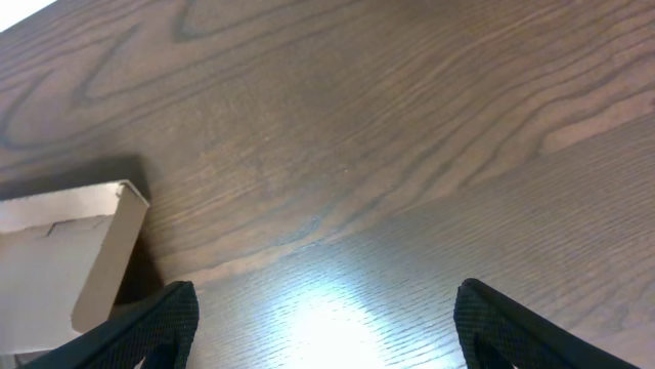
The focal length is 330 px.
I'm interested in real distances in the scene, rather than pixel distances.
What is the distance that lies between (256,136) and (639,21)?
0.363 m

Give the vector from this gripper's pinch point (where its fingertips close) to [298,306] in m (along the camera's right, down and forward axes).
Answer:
(-0.027, 0.094, 0.251)

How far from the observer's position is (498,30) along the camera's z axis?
30.5cm

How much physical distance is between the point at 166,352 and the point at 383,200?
0.873ft

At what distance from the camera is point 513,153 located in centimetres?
31.1

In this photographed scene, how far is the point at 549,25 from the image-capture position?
300 mm

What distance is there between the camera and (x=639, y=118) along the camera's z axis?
0.971ft

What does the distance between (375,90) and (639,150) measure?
0.801 feet

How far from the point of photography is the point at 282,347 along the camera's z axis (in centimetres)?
35.1

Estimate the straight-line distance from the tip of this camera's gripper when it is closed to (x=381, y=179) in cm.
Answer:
24.2

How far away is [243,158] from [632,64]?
1.218 feet

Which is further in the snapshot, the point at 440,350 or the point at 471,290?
the point at 440,350

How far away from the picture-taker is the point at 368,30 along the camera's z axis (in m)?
0.320

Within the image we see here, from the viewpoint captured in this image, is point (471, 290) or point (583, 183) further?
point (583, 183)

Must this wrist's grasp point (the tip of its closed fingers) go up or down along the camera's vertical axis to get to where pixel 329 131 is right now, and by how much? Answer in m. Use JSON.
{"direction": "up", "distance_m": 0.086}

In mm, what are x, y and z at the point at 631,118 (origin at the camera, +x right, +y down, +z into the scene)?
(277, -58, 297)

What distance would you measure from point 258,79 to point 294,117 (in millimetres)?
53

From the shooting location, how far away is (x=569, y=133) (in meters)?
0.304

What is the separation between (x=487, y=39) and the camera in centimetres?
30.7

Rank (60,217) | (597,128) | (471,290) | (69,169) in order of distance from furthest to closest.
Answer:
(69,169) > (60,217) > (597,128) > (471,290)

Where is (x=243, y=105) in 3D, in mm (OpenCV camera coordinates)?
(-83, -80, 339)

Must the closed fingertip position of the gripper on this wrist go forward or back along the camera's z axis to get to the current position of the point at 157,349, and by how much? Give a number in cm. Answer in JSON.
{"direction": "back", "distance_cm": 1.8}

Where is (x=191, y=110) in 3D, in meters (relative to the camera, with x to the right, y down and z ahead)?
(-0.139, -0.076, 0.346)

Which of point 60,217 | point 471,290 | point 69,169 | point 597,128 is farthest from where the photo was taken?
point 69,169

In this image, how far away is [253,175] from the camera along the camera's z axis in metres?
0.343

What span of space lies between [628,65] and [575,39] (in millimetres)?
51
